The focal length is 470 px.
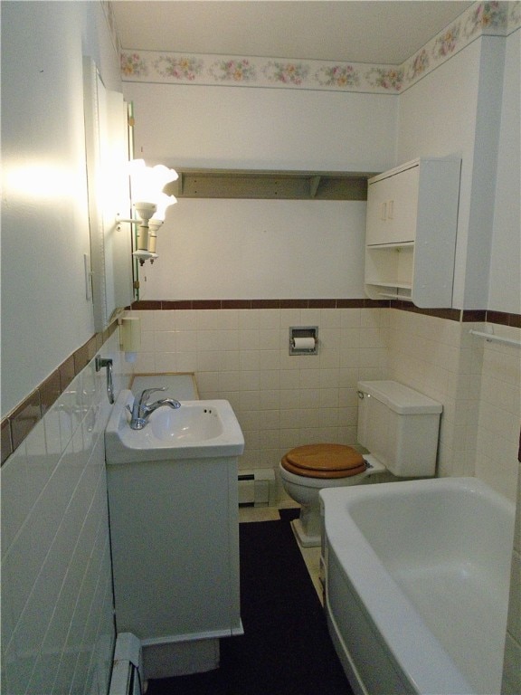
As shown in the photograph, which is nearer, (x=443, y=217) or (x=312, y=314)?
(x=443, y=217)

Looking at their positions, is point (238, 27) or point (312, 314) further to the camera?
point (312, 314)

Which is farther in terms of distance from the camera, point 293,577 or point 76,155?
point 293,577

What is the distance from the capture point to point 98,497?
1381mm

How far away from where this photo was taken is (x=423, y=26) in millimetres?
2102

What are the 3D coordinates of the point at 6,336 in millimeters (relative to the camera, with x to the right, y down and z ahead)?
(-335, -15, 614)

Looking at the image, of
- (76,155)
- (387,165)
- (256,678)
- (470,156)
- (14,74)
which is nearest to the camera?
(14,74)

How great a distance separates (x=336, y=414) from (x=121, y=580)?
1.60 m

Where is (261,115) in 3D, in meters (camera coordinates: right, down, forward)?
(0.01, -1.26, 2.52)

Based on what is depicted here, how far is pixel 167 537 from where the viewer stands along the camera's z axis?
5.38ft

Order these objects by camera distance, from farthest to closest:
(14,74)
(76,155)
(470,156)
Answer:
1. (470,156)
2. (76,155)
3. (14,74)

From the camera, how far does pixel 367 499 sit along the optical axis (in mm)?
1944

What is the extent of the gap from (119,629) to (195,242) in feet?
6.09

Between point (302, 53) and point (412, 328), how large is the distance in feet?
5.08

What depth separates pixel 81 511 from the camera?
111 centimetres

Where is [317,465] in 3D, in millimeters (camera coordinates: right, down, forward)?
(280, 585, 2307)

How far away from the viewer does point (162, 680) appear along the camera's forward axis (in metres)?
1.70

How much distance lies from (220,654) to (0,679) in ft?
4.77

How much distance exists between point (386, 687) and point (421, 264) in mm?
1603

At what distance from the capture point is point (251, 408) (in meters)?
2.78

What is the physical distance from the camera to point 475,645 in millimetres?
1609

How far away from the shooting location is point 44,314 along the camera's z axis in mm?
816

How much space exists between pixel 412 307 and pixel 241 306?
0.95m
